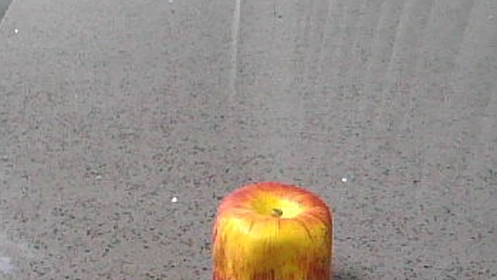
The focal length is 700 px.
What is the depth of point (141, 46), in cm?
71.0
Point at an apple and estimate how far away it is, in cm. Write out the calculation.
Location: (271, 225)
Edges: (213, 255), (331, 255)
Apparent size = 331 - 213 = 118 px
True size: about 5.9 cm
Depth = focal length * true size / apparent size = 700 * 5.9 / 118 = 35.0 cm
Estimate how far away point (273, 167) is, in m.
0.524
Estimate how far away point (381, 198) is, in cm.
49.1
